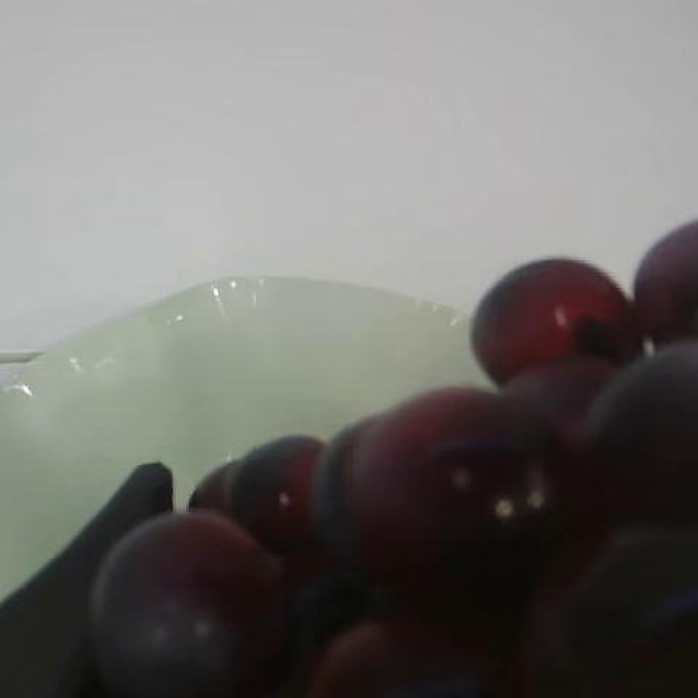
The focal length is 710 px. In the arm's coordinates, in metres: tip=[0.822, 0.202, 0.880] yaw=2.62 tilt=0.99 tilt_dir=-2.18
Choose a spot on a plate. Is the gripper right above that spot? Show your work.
Plate: at (156, 394)
Going straight down, the gripper lands at: (212, 658)
Error right in the picture: about -0.024 m
Error up in the picture: about 0.067 m
Picture right, in the arm's axes = (cos(yaw), sin(yaw)) = (cos(2.62), sin(2.62)) = (-0.867, 0.498)
Picture up, in the arm's axes = (-sin(yaw), cos(yaw)) = (-0.498, -0.867)
Move = error right * picture right + error up * picture up = -0.024 * (-0.867, 0.498) + 0.067 * (-0.498, -0.867) = (-0.013, -0.070) m
Target = tip + move = (0.822, 0.202) + (-0.013, -0.070) = (0.809, 0.132) m
Length of the move = sqrt((-0.013)^2 + (-0.070)^2) = 0.071 m
Lined up (within 0.02 m)? 0.071 >= 0.02, so no
